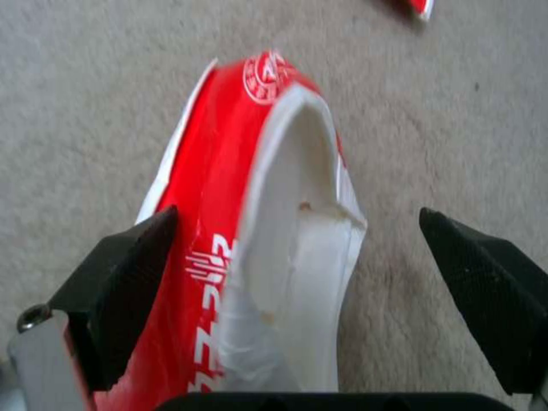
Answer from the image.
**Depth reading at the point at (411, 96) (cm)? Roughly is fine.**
23

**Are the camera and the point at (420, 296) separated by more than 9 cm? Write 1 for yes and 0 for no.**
1

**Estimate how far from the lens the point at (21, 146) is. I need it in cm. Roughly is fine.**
16

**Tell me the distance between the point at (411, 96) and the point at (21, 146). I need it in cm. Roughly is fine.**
27

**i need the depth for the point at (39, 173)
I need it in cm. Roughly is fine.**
16

